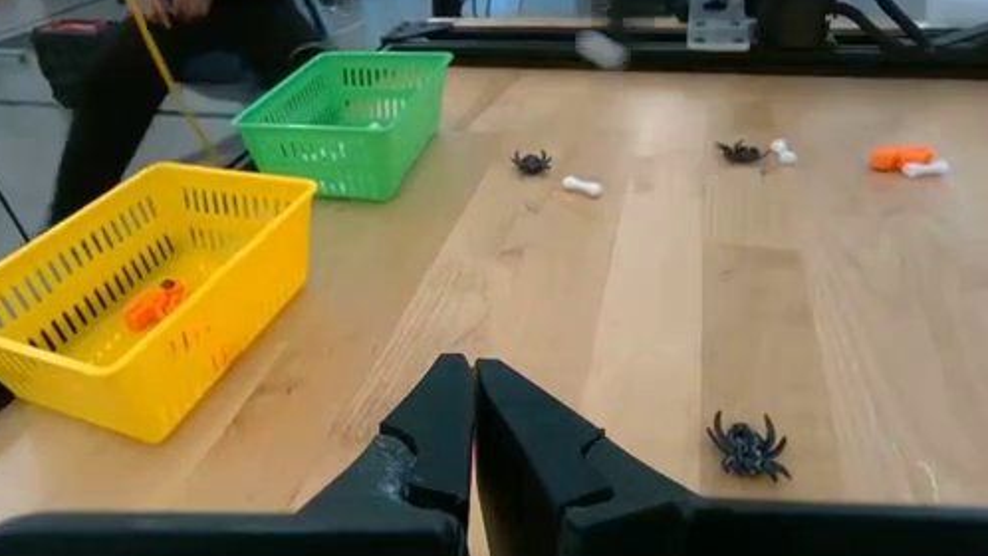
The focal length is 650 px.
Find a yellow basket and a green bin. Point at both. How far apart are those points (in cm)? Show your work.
Yellow basket: at (205, 227), depth ≈ 37.0 cm
Green bin: at (332, 136), depth ≈ 39.9 cm
Gap across the image ≈ 9.1 cm
Depth gap = 39.9 - 37.0 = 2.9 cm
Straight-line distance = sqrt(gap across the image^2 + depth gap^2) = sqrt(9.1^2 + 2.9^2) = 9.6 cm
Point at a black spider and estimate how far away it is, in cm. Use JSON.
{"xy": [750, 451], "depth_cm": 23.3}
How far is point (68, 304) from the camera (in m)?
0.32
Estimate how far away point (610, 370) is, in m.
0.28
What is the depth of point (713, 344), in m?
0.28
